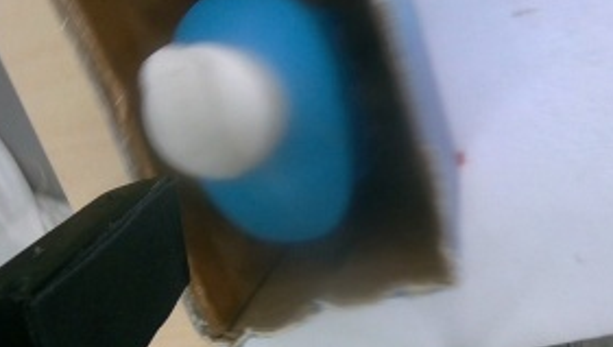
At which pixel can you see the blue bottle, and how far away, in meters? (286, 132), 0.132m
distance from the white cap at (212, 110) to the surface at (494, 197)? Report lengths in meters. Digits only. 0.230
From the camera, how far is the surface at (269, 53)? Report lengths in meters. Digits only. 0.133
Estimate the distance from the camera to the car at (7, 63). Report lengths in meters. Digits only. Car not found.
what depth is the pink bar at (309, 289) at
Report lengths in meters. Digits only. No pink bar in view.
